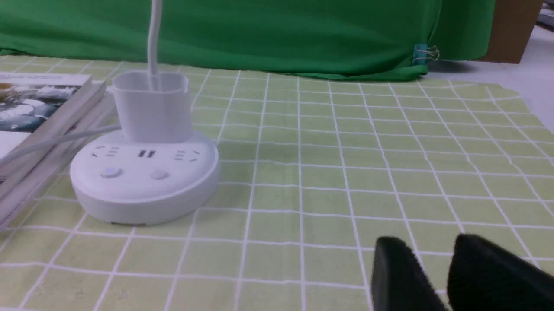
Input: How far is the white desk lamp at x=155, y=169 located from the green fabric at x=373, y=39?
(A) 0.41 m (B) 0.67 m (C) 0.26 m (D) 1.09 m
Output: A
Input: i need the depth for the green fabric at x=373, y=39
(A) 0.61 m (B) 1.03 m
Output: A
